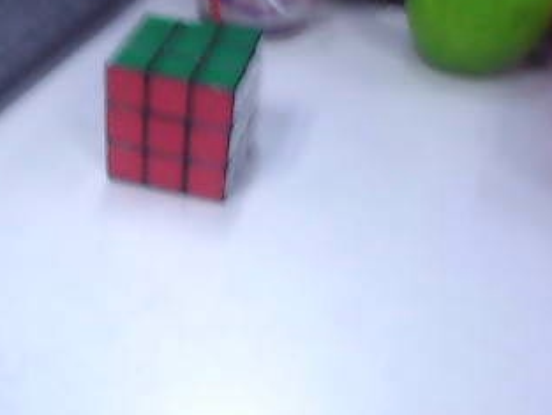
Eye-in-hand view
The cube at x=182, y=106 and the point at x=418, y=347 are 13.5 cm apart.
The point at x=200, y=230 and the point at x=540, y=304 are 13.9 cm apart.
The point at x=11, y=278 and the point at x=149, y=329 are 6.2 cm apart.
The point at x=406, y=281 and the point at x=207, y=172 are 9.7 cm apart.
The cube at x=182, y=106 appears at a camera distance of 33.6 cm.
Along the camera's viewing axis, the point at x=200, y=230 is 34.4 cm out.
